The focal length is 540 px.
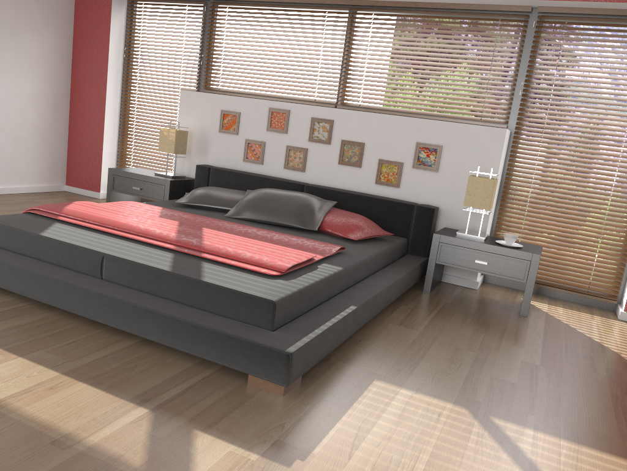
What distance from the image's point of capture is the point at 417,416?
2.06 metres

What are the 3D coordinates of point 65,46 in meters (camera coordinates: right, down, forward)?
(-2.53, -1.93, 5.54)

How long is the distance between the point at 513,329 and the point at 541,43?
2183mm

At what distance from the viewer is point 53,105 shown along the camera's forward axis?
219 inches

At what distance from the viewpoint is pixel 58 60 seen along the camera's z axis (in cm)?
550

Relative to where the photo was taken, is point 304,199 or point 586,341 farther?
point 304,199

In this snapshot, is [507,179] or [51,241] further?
[507,179]

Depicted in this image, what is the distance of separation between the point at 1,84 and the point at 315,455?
15.9ft

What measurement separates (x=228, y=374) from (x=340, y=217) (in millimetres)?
1835

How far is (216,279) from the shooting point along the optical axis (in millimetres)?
2383

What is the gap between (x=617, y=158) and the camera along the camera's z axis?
389 centimetres

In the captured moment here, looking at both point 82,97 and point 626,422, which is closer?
point 626,422

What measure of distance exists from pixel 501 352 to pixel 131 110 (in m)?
4.43

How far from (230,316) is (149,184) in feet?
9.15

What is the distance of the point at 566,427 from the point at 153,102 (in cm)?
475

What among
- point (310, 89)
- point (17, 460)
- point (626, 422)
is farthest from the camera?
point (310, 89)

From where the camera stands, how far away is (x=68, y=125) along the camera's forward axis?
5.77 m

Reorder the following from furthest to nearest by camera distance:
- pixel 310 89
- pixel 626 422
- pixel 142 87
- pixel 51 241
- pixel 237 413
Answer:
pixel 142 87
pixel 310 89
pixel 51 241
pixel 626 422
pixel 237 413

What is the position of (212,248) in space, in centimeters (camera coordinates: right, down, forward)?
(-51, 6, 275)

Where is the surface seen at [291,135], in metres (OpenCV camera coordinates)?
(-0.19, -0.84, 4.60)

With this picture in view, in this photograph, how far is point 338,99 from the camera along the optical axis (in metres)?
4.68

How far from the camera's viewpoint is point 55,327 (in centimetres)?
240

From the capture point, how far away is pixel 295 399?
206cm
